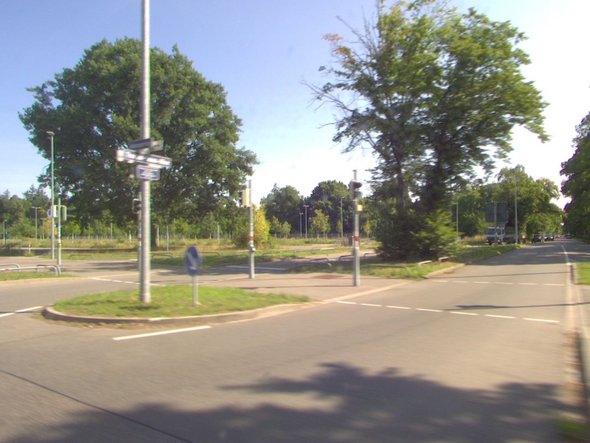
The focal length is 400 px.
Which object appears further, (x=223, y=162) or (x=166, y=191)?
(x=166, y=191)

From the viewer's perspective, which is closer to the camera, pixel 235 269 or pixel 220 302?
pixel 220 302

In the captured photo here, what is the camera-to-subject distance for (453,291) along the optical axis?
1081cm

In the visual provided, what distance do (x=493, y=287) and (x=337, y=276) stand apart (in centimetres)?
555

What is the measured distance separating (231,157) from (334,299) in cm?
3751

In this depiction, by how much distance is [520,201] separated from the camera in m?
70.5

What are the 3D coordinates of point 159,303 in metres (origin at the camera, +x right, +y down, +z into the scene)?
(-2.67, 1.58, 8.23)

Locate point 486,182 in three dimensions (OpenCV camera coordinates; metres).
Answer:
(11.23, -2.20, 22.70)

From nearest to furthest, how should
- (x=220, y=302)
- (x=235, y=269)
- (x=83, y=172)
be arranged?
(x=220, y=302) < (x=235, y=269) < (x=83, y=172)

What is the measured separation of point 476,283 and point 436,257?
7.73 meters

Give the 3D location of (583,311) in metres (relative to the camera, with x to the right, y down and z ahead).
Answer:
(5.76, 1.73, 7.54)

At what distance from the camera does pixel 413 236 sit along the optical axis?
19630 millimetres

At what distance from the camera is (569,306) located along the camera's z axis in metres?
8.22

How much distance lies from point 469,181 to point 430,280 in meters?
10.3

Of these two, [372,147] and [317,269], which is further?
[372,147]

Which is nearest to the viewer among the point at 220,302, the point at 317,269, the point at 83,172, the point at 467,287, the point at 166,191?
the point at 220,302

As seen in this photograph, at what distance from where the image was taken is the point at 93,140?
35.1 metres

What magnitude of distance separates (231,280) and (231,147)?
33647 millimetres

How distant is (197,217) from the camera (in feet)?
130

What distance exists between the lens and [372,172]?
22.1 meters

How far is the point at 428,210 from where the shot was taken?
67.2 ft

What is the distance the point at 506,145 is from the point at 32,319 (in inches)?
816

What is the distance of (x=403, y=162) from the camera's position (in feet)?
74.6
